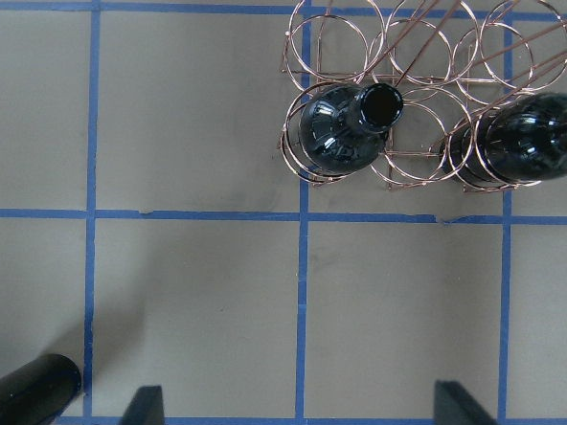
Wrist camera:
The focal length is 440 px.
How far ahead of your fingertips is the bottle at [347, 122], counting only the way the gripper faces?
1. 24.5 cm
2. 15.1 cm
2

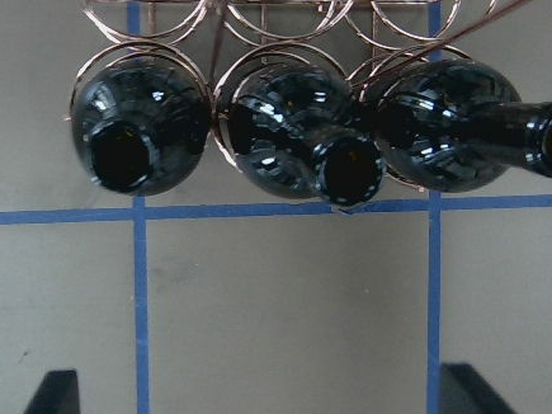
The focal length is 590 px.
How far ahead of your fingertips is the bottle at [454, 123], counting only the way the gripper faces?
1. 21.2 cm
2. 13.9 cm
2

